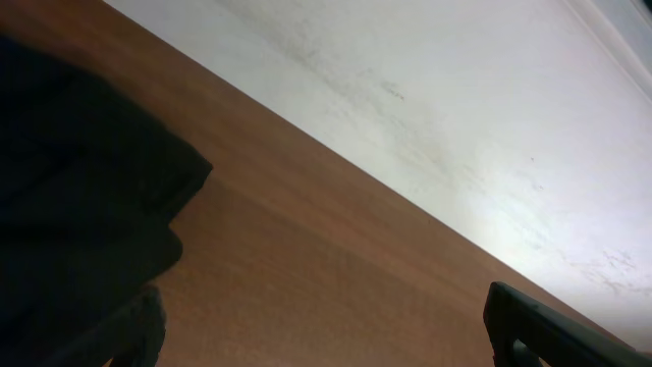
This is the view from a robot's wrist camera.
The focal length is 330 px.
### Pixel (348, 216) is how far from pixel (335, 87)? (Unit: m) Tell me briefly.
Best guess: 0.209 meters.

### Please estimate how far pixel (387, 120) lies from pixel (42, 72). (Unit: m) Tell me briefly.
Roughly 0.415 meters in a straight line.

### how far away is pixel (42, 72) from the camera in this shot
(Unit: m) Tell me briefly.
About 0.349 meters.

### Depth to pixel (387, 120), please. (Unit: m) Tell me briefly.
The camera is 0.483 meters from pixel (387, 120).

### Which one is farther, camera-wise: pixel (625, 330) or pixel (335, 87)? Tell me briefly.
Pixel (625, 330) is further.

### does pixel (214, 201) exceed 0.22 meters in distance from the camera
yes

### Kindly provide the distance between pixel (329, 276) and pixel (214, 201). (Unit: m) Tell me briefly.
The distance is about 0.199 meters.

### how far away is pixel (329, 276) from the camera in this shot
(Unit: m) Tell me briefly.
Its depth is about 0.492 meters.

